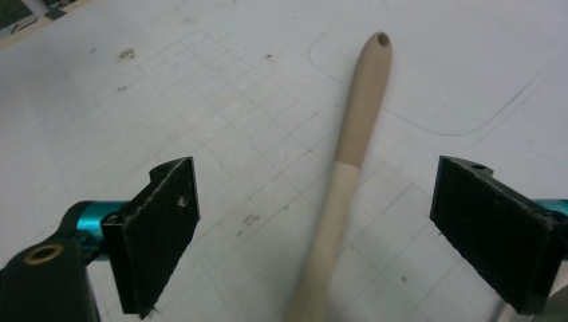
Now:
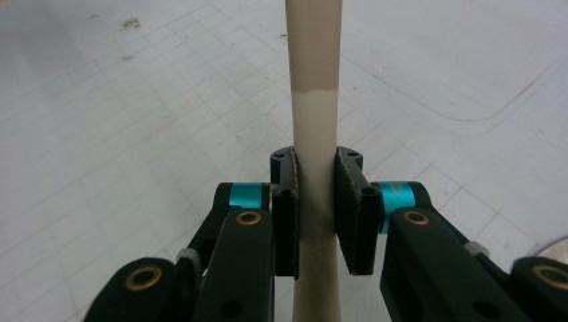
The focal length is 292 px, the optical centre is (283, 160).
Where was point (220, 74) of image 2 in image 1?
[206, 100]
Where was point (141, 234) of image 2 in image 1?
hidden
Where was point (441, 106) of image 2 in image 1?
[425, 121]
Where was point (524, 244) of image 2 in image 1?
hidden
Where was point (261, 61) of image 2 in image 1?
[246, 83]
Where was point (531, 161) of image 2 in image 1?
[519, 176]
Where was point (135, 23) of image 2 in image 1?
[131, 54]
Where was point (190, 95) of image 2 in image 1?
[178, 123]
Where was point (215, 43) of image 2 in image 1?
[203, 69]
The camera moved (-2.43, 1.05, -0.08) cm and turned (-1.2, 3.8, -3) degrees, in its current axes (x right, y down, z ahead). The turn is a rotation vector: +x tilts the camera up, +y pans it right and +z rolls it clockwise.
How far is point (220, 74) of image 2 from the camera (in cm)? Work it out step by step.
In image 1: (206, 100)
Lens distortion: small
Without the rotation = (206, 100) rotated by (1.2, -3.8, 3) degrees = (188, 88)
Parallax in x = 188 - 220 = -32 px
Pixels from centre = 188 - 283 = -95 px
Depth = (focal length * move right - pixels from centre * move ahead) / parallax = (292 * (-2.43) - (-95) * (-0.08)) / (-32) = (-709.56 - 7.6) / (-32) = -717.16 / (-32) = 22.4 cm
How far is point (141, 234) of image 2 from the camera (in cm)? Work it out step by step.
In image 1: hidden, so can't triangulate
Estimated depth ~ 16.0 cm
